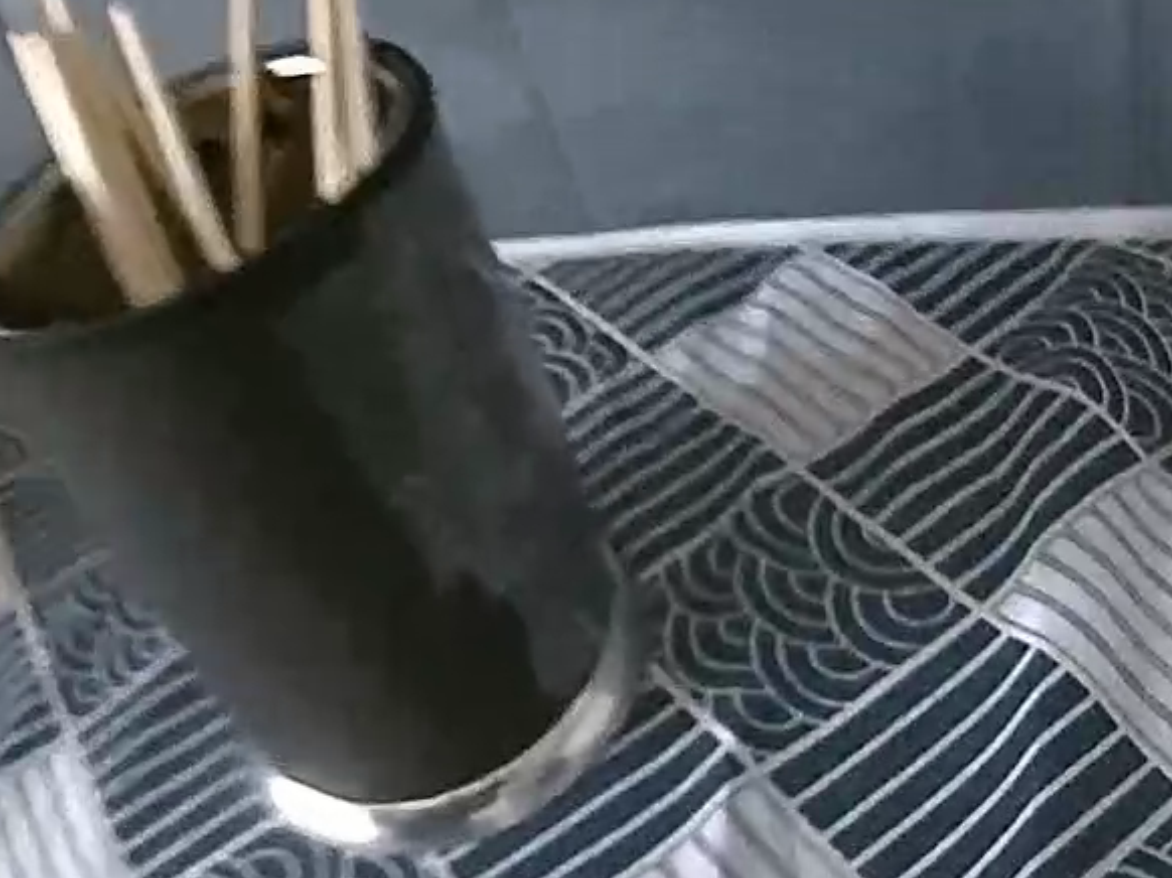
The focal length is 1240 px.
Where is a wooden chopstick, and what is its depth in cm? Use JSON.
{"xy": [133, 49], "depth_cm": 25.2}
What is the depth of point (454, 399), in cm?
23.6
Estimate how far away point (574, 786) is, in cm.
30.6
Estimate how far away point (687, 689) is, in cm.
31.2
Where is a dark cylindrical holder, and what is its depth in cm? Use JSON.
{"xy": [323, 468], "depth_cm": 22.6}
